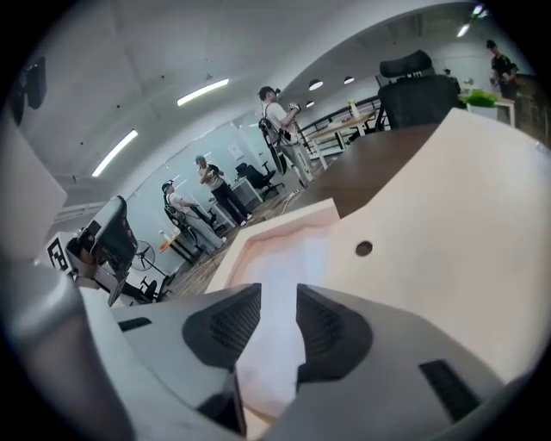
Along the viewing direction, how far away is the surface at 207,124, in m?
Roughly 2.876 m from the viewpoint.
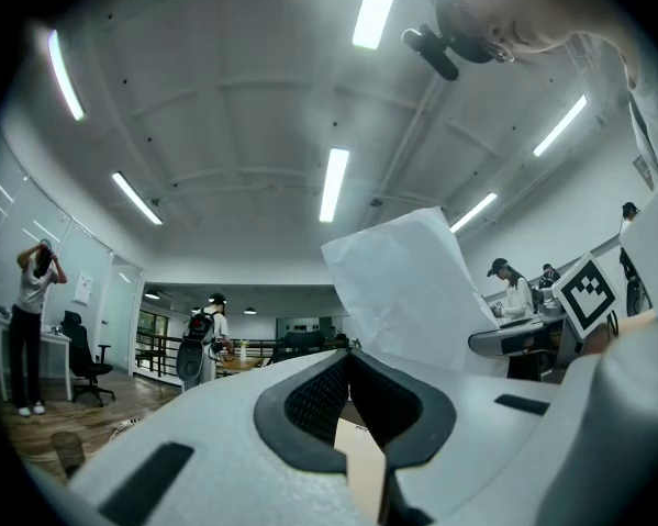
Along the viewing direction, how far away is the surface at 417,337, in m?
Roughly 0.207 m from the viewpoint.
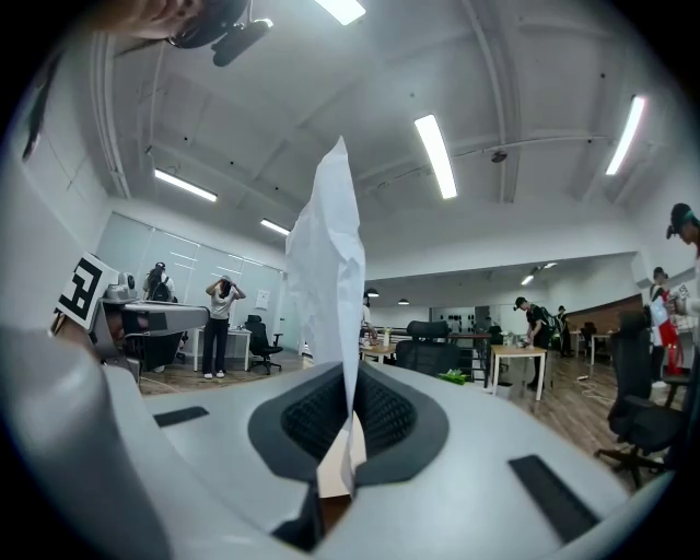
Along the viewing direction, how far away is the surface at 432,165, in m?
Roughly 1.549 m from the viewpoint.
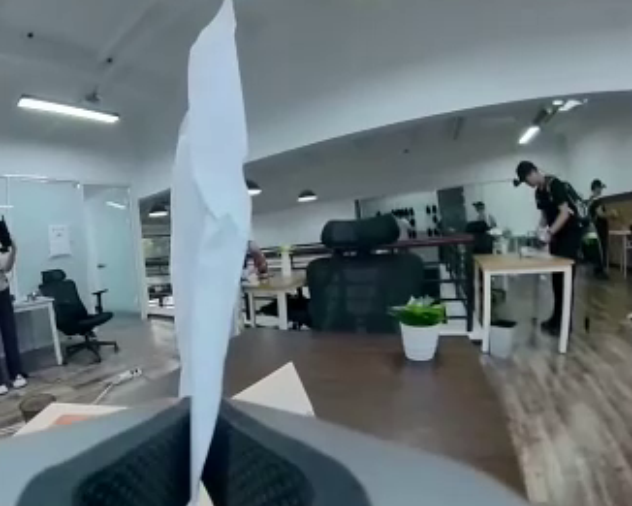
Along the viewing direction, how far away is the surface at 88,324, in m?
Roughly 2.335 m from the viewpoint.
